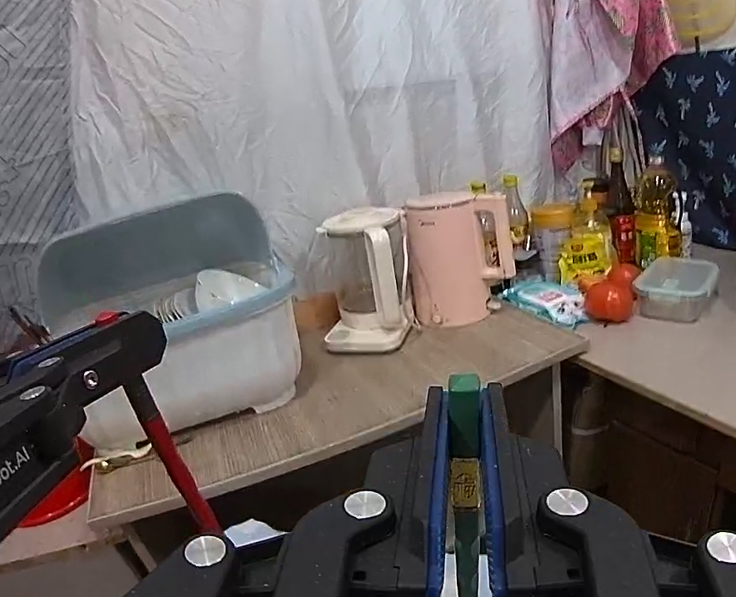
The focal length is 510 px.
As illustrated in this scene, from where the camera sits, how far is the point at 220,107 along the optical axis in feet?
2.804

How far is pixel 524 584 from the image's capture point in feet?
0.205

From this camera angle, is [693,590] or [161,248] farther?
[161,248]

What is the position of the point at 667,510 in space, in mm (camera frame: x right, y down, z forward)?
(576, 439, 845)

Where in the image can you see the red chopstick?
[172,466]

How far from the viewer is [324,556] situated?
0.069 metres

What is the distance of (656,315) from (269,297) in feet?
2.241

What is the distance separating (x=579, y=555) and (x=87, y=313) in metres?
0.894

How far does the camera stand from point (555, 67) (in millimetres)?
1096

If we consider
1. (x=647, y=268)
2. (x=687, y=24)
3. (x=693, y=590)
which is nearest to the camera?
(x=693, y=590)

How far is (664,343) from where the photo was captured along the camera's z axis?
30.39 inches

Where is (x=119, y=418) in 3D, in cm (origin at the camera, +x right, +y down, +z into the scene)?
(-35.9, 16.9, 66.3)

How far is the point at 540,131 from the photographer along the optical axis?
112.9cm

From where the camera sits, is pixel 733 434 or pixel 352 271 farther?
pixel 352 271

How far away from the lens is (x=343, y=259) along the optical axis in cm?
94.8

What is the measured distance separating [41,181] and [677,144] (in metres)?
1.440

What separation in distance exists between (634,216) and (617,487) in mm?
607

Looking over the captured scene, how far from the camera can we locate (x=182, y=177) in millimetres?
878
